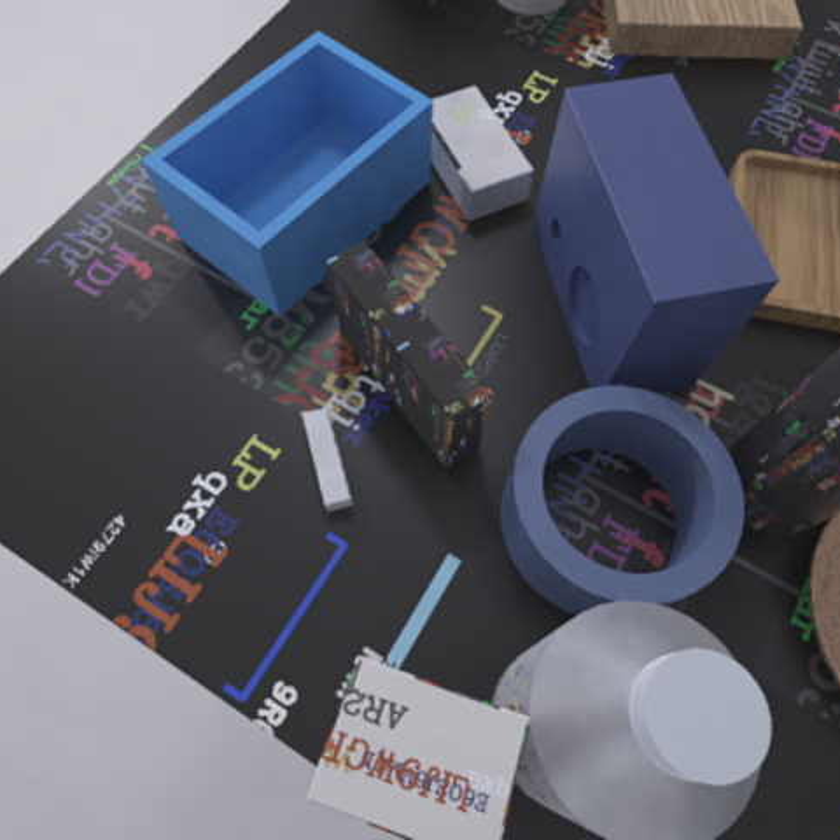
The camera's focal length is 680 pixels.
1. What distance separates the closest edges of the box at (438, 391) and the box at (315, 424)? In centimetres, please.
3.3
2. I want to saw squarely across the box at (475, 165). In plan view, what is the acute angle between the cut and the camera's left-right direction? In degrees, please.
27
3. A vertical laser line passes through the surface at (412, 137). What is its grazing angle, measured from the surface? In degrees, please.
0
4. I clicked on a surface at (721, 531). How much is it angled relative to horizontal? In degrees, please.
1
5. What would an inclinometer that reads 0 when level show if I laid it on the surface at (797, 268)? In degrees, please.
0
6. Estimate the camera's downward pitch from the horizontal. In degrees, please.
65
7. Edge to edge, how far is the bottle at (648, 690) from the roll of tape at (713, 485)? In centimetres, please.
1.2
